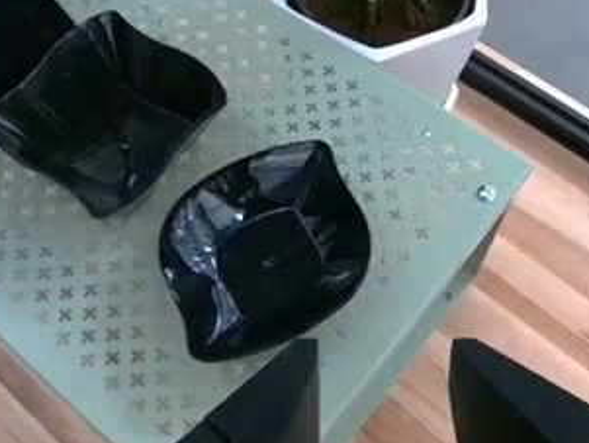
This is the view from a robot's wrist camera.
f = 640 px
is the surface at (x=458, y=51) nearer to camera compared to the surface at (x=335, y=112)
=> no
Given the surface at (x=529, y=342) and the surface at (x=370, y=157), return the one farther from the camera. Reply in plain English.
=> As for the surface at (x=529, y=342) and the surface at (x=370, y=157), the farther away is the surface at (x=529, y=342).
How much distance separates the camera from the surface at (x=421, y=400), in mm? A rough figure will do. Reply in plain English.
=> The range from the camera to the surface at (x=421, y=400) is 414 millimetres.
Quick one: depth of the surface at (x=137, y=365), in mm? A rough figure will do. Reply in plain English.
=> From where the picture was taken, the surface at (x=137, y=365) is about 283 millimetres away.
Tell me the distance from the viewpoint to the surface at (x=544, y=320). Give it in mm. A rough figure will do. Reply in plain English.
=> From the lens, the surface at (x=544, y=320) is about 431 millimetres away.
